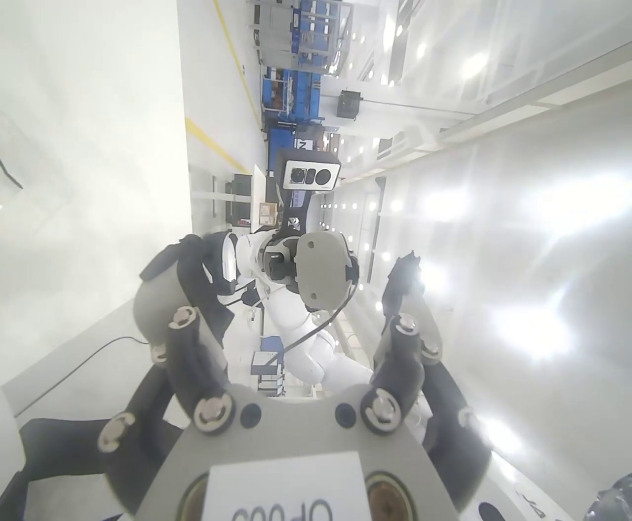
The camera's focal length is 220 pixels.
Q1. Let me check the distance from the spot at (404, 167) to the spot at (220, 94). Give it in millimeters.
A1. roughly 4718 mm

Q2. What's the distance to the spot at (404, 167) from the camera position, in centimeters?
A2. It's roughly 565.4 cm from the lens.

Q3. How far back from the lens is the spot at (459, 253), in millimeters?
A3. Somewhere near 4334 mm.

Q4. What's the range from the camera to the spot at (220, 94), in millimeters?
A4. About 2577 mm.

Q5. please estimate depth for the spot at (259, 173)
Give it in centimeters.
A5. Its depth is about 209.6 cm.

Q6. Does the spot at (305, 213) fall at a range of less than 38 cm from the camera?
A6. Yes.

